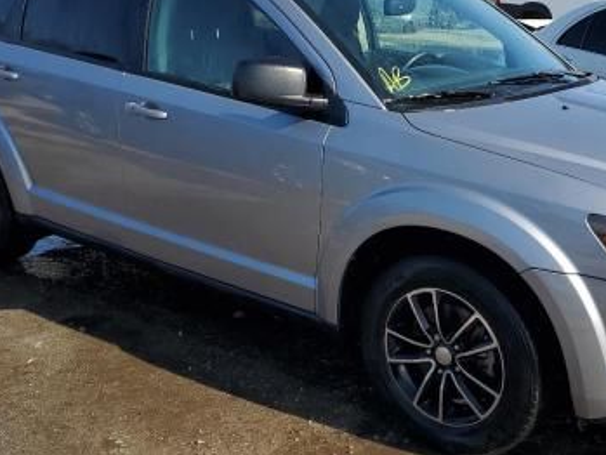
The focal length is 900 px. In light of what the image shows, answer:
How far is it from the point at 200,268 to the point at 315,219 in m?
0.78

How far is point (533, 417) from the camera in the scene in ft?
10.2

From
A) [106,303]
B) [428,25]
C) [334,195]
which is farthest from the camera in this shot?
[106,303]

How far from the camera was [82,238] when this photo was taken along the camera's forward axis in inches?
187

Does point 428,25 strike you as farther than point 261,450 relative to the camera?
Yes

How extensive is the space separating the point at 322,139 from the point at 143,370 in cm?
144

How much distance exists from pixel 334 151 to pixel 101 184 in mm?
1499

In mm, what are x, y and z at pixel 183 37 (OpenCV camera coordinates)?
(-538, -859, 4101)

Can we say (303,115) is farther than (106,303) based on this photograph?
No

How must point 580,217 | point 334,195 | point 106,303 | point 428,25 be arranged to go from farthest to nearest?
point 106,303, point 428,25, point 334,195, point 580,217

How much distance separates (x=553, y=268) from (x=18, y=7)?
134 inches

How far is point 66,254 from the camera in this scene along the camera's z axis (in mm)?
5851

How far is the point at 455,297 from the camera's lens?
10.5ft

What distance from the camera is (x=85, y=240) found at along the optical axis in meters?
4.73

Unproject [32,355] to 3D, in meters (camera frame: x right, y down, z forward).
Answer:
(-1.28, 0.60, 4.40)

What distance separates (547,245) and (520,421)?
66cm

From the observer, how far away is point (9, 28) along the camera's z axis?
4999 millimetres

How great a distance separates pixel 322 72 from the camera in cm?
355

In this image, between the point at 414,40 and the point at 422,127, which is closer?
the point at 422,127

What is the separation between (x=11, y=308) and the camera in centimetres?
498

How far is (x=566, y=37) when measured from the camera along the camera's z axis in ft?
24.0

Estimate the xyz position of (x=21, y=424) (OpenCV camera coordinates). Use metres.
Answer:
(-1.13, 0.79, 3.76)

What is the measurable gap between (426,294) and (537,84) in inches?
47.3
